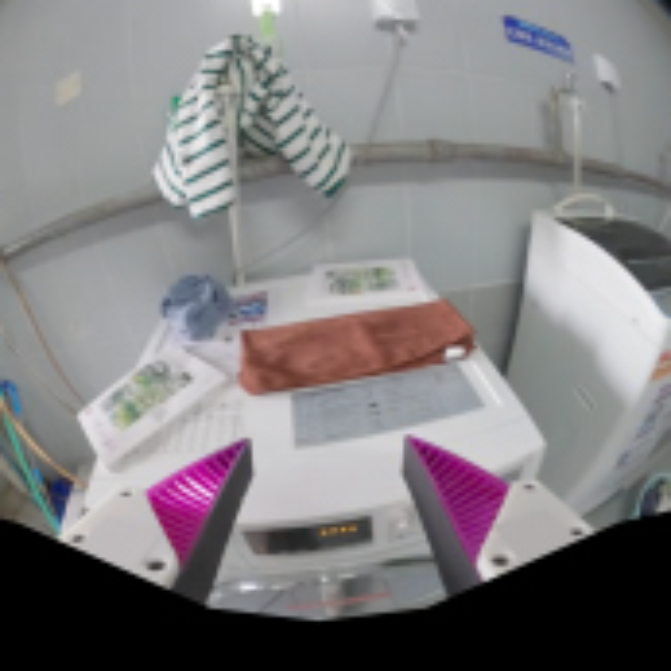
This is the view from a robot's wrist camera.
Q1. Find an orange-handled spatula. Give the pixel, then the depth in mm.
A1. I can't see the orange-handled spatula here.

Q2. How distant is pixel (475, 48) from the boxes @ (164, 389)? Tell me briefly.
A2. Just about 1012 mm.

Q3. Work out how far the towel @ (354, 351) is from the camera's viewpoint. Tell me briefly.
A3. About 509 mm.

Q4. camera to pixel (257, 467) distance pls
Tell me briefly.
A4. Somewhere near 368 mm.

